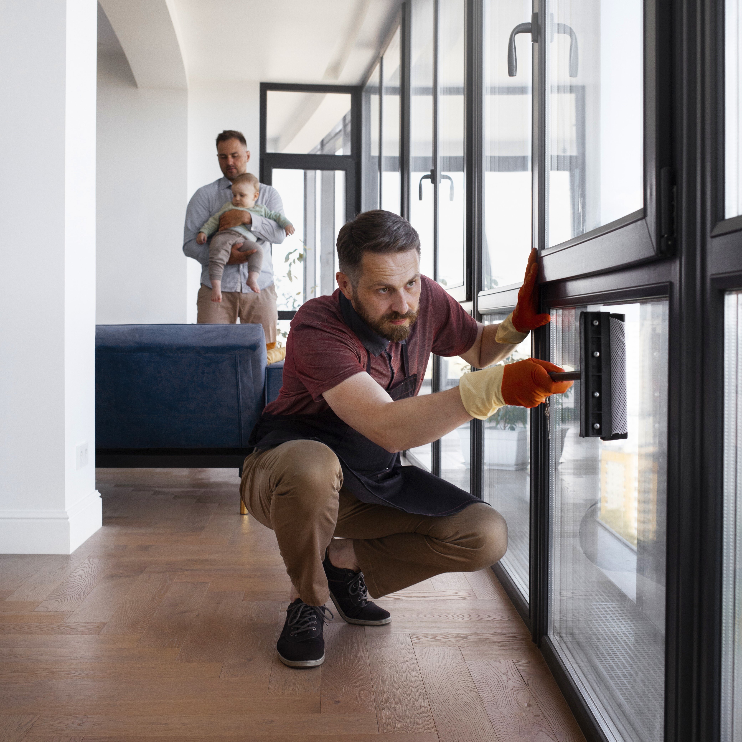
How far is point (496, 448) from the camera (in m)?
2.01
